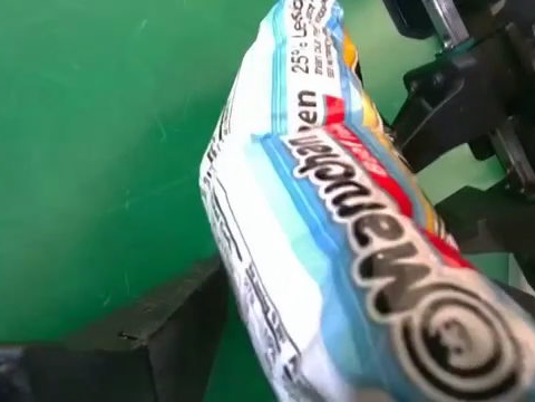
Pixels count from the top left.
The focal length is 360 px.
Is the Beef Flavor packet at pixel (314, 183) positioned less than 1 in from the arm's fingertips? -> no
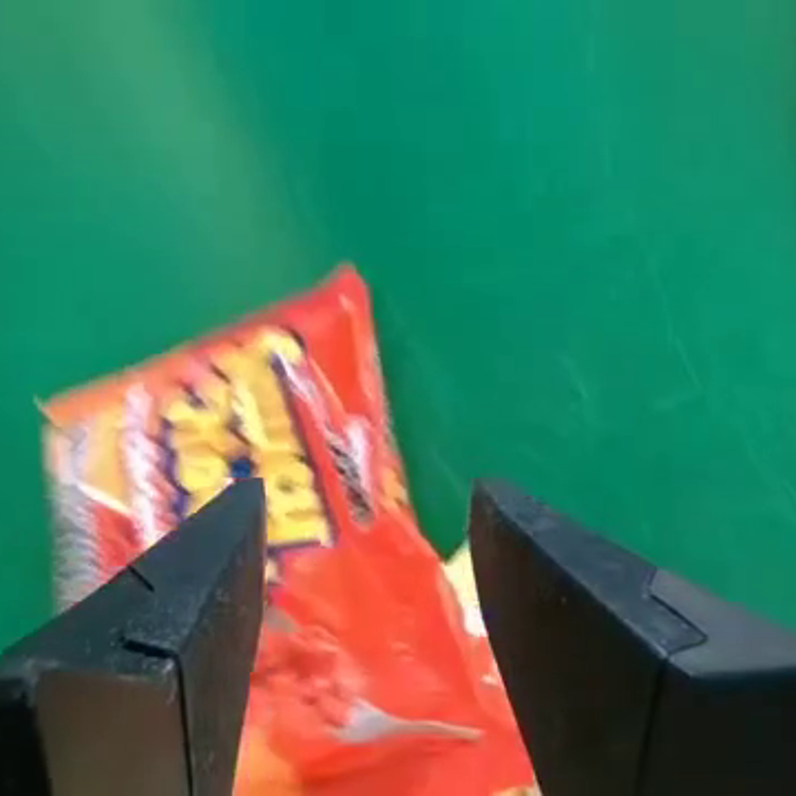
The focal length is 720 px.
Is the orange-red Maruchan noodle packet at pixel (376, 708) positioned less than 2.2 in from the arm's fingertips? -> no
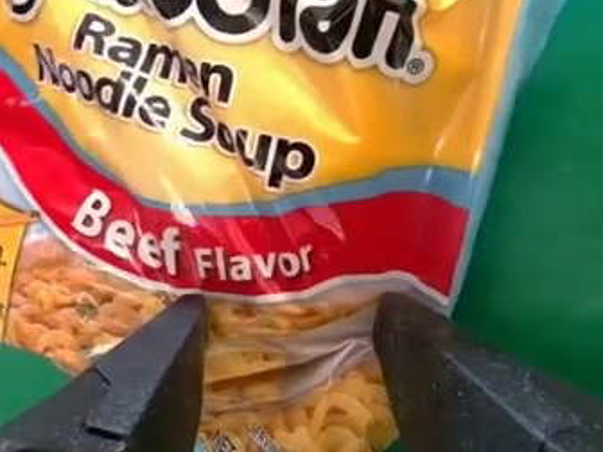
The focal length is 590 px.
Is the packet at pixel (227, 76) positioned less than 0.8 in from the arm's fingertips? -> no
